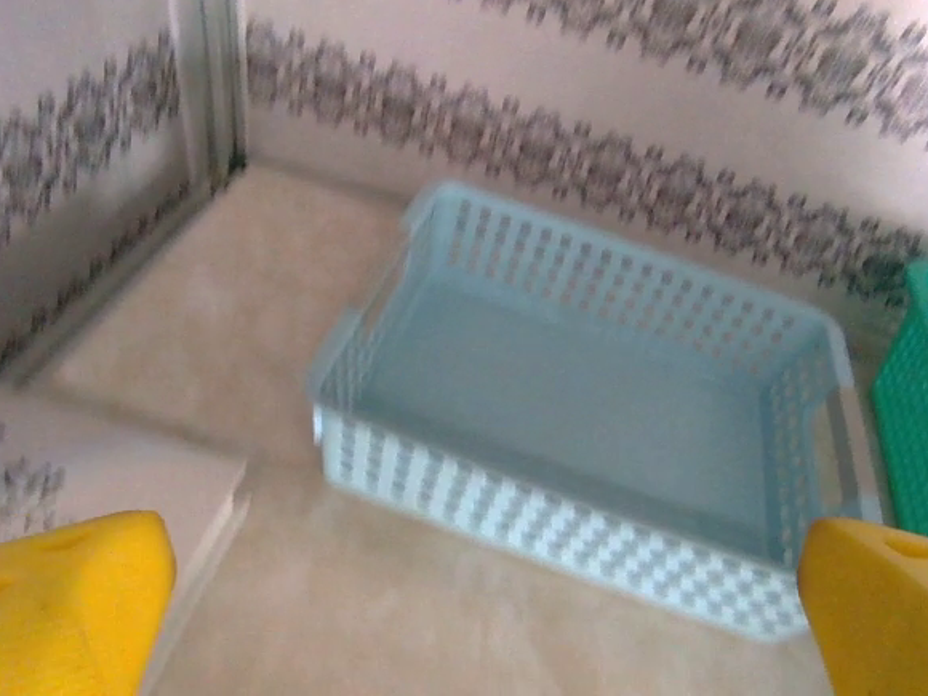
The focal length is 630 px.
Let's figure out how wide the light blue basket at pixel (621, 415) is. Reply in plain English.
Probably around 11.5 inches.
Which would the camera see as farther away: the light blue basket at pixel (621, 415) or the white book at pixel (60, 464)? Reply in plain English.
The light blue basket is further away.
